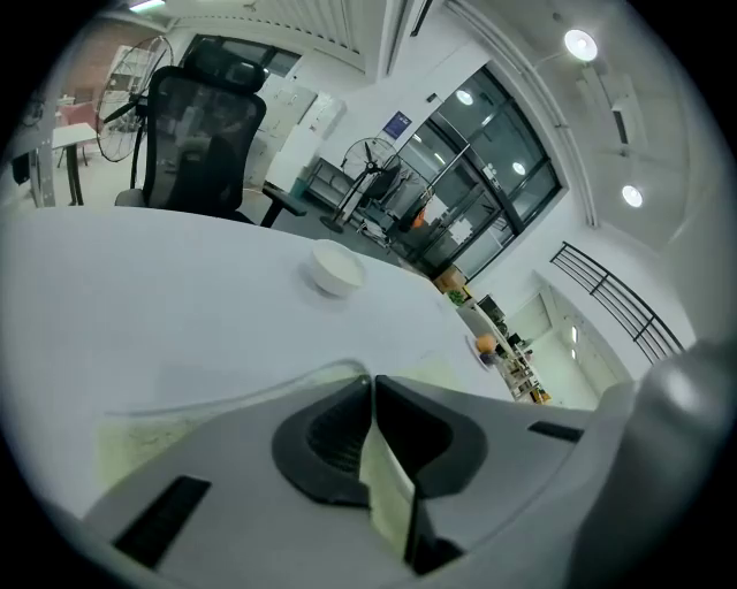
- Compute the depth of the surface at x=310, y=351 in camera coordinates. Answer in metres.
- About 0.18 metres.
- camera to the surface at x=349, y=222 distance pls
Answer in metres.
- Roughly 3.09 metres.
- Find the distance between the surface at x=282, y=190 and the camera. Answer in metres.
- That's 2.28 metres.
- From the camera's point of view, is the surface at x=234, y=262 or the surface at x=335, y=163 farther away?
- The surface at x=335, y=163 is more distant.
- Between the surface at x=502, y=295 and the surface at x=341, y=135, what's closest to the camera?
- The surface at x=341, y=135 is closer.
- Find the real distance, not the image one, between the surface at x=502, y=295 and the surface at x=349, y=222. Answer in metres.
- 4.35 metres
